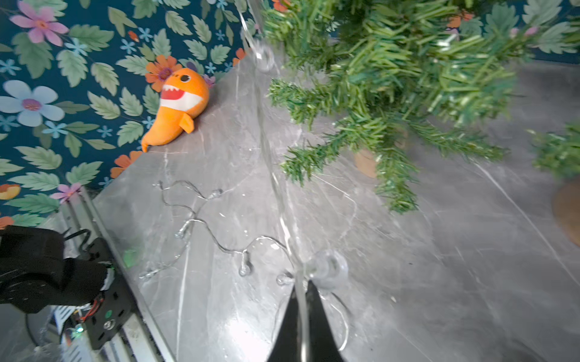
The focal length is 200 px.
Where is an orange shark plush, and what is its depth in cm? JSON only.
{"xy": [184, 100], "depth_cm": 49.7}
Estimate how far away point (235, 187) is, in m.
0.411
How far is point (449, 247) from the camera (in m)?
0.266
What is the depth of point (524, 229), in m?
0.256
